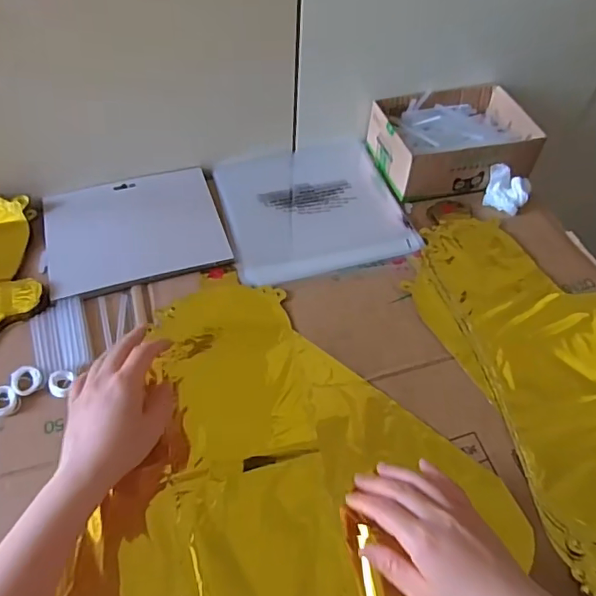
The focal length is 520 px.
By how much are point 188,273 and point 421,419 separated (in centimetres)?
28.7

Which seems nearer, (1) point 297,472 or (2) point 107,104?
(1) point 297,472

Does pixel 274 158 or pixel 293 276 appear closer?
pixel 293 276

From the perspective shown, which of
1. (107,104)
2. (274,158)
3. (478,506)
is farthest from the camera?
(274,158)

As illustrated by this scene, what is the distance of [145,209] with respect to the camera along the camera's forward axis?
628 millimetres

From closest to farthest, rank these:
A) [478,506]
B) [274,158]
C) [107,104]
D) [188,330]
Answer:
[478,506] → [188,330] → [107,104] → [274,158]

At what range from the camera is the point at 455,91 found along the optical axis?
2.295 ft

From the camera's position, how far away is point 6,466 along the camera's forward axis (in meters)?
0.439

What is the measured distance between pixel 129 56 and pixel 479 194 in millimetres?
460

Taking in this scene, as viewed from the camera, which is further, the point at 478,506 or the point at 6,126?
the point at 6,126

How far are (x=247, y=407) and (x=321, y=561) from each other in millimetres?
147

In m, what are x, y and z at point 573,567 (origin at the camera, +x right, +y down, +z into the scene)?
(0.220, 0.215, 0.415)

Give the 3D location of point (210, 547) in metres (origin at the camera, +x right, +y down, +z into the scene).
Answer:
(-0.069, 0.197, 0.410)

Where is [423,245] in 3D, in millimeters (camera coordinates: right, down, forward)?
(147, -62, 607)

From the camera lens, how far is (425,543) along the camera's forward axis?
35.2 cm

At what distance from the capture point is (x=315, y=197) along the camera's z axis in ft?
2.148

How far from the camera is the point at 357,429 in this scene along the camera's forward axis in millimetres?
468

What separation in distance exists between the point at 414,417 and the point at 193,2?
20.99 inches

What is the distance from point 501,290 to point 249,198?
0.319 metres

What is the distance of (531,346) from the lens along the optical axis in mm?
530

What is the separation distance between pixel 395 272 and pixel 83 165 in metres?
0.398

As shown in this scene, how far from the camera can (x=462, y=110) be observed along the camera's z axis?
711 mm

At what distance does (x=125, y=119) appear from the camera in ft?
2.101
